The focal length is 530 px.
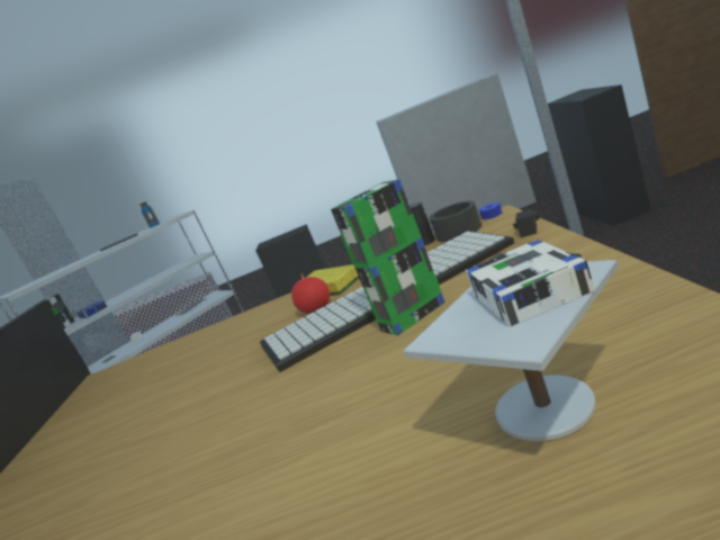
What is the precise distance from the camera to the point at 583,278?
1.312ft

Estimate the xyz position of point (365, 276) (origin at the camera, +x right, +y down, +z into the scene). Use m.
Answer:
(0.007, 0.008, 0.712)

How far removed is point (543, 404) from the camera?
1.500ft

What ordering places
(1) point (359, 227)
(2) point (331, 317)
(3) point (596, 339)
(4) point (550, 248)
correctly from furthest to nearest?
(2) point (331, 317)
(1) point (359, 227)
(3) point (596, 339)
(4) point (550, 248)

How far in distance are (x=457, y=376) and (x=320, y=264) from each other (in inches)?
78.95

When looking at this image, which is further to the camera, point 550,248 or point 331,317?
point 331,317

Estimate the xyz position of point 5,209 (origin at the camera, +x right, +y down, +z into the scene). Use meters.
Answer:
(-1.583, -0.268, 2.354)

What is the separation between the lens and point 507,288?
15.86 inches

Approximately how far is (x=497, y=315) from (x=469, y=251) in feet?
1.50

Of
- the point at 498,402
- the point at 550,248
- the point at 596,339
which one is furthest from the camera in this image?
the point at 596,339

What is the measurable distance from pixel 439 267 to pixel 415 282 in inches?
5.50

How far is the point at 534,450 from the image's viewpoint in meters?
0.43

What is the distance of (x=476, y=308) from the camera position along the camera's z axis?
1.491 feet

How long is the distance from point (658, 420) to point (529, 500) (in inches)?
4.76

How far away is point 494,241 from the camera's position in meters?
0.88

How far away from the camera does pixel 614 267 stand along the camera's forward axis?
436mm

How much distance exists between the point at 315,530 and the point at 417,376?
216 mm

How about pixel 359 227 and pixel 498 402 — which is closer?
pixel 498 402

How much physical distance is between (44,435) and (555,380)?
0.83 metres

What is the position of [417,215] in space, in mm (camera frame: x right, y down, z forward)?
(114, -107, 1036)

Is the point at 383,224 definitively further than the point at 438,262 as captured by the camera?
No

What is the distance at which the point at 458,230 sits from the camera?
3.292 feet

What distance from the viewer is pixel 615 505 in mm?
352
